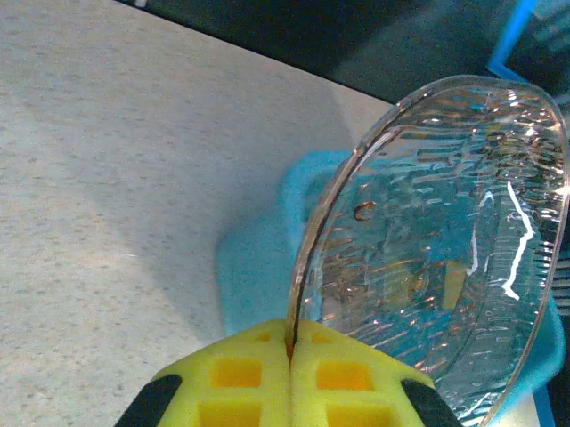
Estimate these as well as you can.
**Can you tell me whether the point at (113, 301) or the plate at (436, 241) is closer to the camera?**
plate at (436, 241)

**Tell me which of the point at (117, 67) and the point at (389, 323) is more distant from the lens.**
point at (117, 67)

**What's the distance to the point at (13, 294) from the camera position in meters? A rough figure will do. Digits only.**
0.28

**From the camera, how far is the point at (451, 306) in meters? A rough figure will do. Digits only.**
0.16

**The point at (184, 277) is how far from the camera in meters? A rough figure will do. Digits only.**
0.35

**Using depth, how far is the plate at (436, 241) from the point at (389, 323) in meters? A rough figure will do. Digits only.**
0.04

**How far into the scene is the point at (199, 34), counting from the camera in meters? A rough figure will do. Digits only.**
0.44

